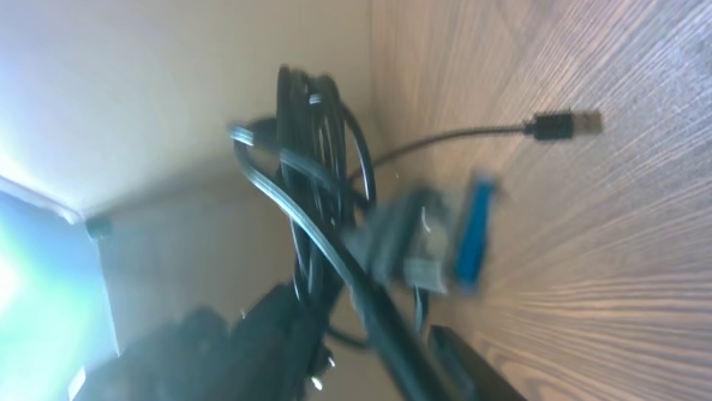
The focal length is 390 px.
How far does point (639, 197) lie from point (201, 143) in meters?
0.843

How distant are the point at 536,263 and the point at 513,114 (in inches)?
5.82

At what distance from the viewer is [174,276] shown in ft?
3.023

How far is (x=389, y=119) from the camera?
0.814 m

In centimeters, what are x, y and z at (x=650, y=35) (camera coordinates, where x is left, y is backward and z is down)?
(-14.1, -18.3, -7.9)

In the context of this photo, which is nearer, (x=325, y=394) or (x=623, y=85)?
(x=623, y=85)

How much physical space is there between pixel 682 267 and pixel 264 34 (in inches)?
24.99

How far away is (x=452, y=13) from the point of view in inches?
14.93

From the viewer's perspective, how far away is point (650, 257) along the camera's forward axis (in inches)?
8.98

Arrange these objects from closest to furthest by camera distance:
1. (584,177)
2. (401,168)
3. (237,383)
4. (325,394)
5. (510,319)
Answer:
(237,383) < (584,177) < (510,319) < (325,394) < (401,168)

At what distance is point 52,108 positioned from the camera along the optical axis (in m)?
0.660

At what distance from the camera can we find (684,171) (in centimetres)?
18.7

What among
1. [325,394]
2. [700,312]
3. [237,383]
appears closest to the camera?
[237,383]

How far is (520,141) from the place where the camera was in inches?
13.02

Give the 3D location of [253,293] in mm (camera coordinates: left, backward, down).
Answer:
(230, -880, 210)

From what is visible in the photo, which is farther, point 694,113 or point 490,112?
point 490,112

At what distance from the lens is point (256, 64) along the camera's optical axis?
70.9 centimetres

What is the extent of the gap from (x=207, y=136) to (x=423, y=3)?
1.939 feet

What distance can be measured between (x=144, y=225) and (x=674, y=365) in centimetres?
102.3

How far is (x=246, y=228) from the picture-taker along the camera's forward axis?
3.025 ft

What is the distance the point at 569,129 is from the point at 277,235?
737 millimetres

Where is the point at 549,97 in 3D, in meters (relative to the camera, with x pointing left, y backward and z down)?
(-0.137, -0.273, -0.073)

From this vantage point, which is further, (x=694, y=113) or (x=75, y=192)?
(x=75, y=192)
